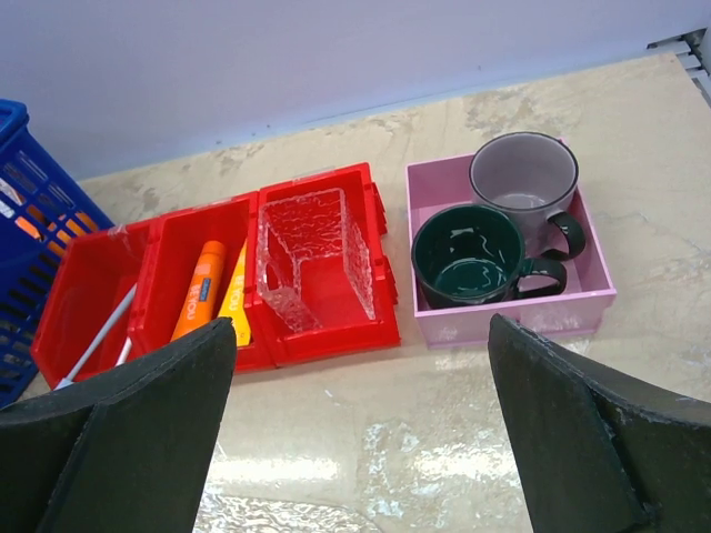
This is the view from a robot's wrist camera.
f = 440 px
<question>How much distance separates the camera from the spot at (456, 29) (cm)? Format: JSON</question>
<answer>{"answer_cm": 53}</answer>
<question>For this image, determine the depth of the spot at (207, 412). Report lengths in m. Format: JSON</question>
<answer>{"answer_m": 0.12}</answer>
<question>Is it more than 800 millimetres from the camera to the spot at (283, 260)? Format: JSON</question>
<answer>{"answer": false}</answer>
